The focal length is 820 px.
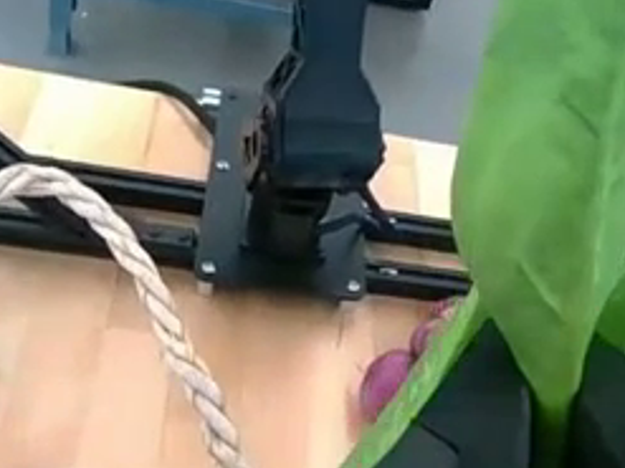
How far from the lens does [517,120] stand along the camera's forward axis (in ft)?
0.289

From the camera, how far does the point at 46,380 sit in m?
0.554

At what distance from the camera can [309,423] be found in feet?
1.838

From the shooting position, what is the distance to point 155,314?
0.304m

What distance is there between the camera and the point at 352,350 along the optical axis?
1.984ft

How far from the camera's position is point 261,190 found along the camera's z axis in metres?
0.590

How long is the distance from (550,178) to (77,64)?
81.88 inches

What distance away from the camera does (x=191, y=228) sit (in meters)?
0.636

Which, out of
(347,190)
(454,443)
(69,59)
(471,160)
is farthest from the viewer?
(69,59)

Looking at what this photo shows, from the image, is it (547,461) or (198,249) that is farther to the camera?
(198,249)

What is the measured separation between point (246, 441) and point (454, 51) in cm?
202.8

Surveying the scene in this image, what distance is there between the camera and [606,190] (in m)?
0.085

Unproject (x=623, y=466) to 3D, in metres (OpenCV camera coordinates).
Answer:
(0.026, 0.019, 0.064)

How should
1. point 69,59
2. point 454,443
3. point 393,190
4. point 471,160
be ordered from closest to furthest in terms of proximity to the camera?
point 454,443 → point 471,160 → point 393,190 → point 69,59

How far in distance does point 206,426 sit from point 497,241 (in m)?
0.216

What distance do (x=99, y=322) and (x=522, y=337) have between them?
1.733 ft

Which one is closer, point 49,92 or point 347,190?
point 347,190

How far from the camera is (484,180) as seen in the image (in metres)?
0.091

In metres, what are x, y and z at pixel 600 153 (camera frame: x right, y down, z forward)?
(0.031, -0.009, 0.085)

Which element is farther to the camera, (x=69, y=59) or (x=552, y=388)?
(x=69, y=59)

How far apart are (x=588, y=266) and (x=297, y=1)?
0.451m

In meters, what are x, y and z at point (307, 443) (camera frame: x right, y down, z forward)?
(-0.001, 0.139, 0.550)
